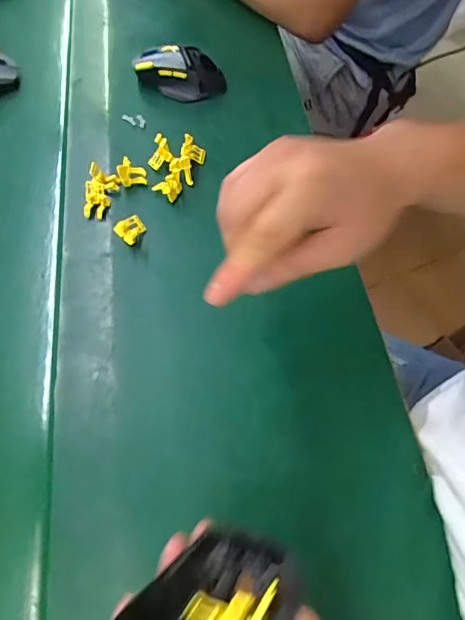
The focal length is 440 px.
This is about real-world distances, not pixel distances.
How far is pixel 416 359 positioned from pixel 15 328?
0.509 m

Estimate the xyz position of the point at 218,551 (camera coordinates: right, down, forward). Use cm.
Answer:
(-0.8, 13.8, 24.9)

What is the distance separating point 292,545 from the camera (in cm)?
33.0

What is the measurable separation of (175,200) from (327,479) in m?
0.319

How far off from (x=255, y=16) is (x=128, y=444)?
2.083 feet

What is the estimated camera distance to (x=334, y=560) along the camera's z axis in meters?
0.328

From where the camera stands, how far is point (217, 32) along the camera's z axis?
0.655m

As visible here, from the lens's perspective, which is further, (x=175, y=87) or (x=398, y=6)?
(x=398, y=6)

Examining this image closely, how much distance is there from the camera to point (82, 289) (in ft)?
1.364

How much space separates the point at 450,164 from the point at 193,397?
263 millimetres

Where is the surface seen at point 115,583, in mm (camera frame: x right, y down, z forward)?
(-85, 198, 316)

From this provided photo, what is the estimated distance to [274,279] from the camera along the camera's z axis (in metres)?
0.273

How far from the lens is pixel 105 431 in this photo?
0.355 meters

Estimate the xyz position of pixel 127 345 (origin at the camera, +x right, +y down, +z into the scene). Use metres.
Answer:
(-0.094, 0.032, 0.392)

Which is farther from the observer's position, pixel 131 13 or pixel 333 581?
pixel 131 13

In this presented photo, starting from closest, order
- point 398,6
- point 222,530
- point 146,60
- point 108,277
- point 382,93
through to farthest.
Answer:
point 222,530 < point 108,277 < point 146,60 < point 398,6 < point 382,93

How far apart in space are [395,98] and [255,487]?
32.19 inches

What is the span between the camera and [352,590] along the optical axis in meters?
0.317

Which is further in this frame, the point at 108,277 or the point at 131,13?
the point at 131,13

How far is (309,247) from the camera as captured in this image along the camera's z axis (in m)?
0.265

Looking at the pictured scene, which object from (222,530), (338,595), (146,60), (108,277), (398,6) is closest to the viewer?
(222,530)

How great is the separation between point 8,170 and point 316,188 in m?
0.418

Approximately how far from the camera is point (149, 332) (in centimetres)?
40.1
